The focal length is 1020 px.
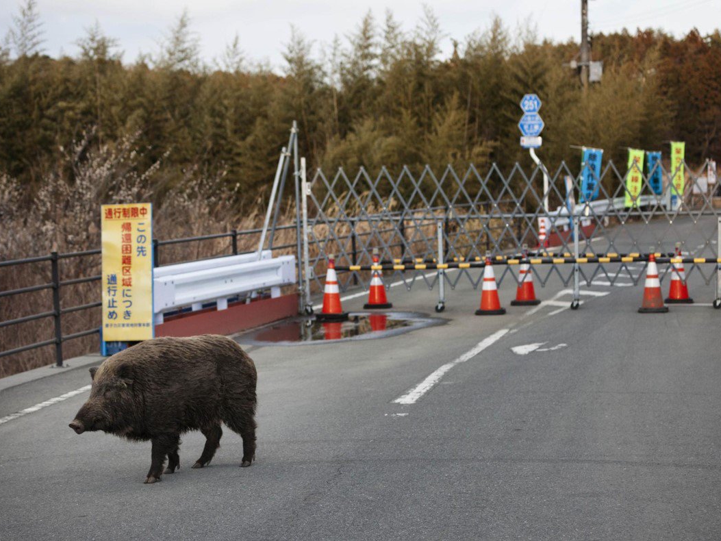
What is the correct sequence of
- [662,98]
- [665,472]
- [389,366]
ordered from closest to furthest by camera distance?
1. [665,472]
2. [389,366]
3. [662,98]

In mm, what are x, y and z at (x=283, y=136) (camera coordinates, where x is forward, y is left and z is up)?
(30737, 2305, 4023)

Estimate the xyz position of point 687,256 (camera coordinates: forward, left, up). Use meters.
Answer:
(21.49, -6.89, 0.30)

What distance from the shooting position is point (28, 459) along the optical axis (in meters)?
6.81

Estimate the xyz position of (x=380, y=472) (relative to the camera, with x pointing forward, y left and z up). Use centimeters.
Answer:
(611, -12, -121)

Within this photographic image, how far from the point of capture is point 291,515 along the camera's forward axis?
17.4 feet

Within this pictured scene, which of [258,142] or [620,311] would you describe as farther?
[258,142]

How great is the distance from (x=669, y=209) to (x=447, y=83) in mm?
9085

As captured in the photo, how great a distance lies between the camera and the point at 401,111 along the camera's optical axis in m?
32.6

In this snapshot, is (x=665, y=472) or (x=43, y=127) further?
(x=43, y=127)

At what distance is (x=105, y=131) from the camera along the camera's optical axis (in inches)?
1143

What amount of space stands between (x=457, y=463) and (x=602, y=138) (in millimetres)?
32695

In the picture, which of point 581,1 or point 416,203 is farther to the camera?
point 581,1

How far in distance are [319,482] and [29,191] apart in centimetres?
2042

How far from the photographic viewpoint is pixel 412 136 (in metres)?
31.4

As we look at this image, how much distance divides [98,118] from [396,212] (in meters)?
12.2

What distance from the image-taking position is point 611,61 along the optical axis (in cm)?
5886

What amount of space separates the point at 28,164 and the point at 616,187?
21.0 meters

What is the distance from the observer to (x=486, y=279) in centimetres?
1414

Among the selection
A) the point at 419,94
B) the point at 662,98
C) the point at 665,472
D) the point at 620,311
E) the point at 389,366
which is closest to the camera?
the point at 665,472

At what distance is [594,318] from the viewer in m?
13.5

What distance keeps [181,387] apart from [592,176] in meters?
24.7

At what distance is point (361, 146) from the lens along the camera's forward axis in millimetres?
28782
